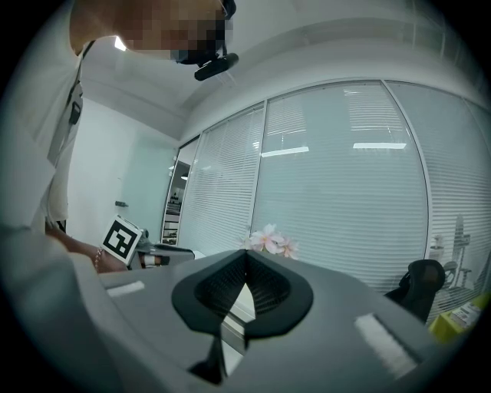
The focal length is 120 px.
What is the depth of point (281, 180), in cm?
73.3
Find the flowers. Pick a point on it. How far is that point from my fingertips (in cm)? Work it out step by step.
Where the fingertips would meet: pixel (239, 248), depth ≈ 10.7 cm
Flowers: pixel (270, 239), depth ≈ 24.7 cm
Ahead = object depth - fingertip depth = 24.7 - 10.7 = 14.0 cm
Right of the fingertips ≈ 6.1 cm
Down from the fingertips ≈ 5.1 cm
Straight-line distance = √(ahead² + right² + down²) = √(14.0² + 6.1² + 5.1²) = 16.1 cm
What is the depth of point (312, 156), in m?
0.64
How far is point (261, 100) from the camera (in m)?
1.00
